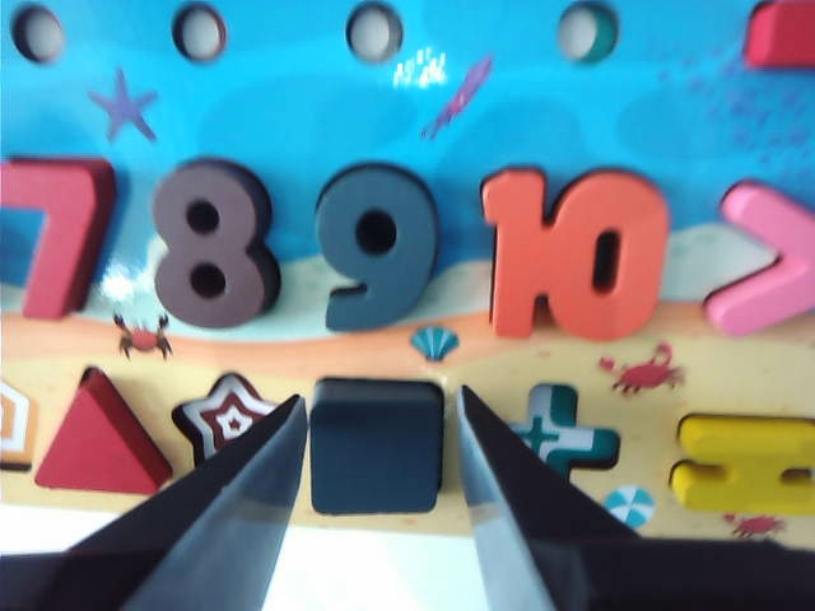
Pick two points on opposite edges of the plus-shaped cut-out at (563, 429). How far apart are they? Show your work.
Actual size ≈ 2.7 cm
Opposite edges: (530, 394), (601, 469)
Size in pixels = √((601 − 530)² + (469 − 394)²) = 103 px
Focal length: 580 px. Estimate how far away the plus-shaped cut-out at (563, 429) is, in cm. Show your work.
Distance from the camera = focal length × actual size / size in pixels = 580 × 2.7 / 103 = 15.2 cm
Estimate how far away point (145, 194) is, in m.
0.134
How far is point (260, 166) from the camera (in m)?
0.130
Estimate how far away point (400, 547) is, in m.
0.159
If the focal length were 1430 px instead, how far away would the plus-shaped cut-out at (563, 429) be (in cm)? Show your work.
Distance from the camera = focal length × actual size / size in pixels = 1430 × 2.7 / 103 = 37.5 cm
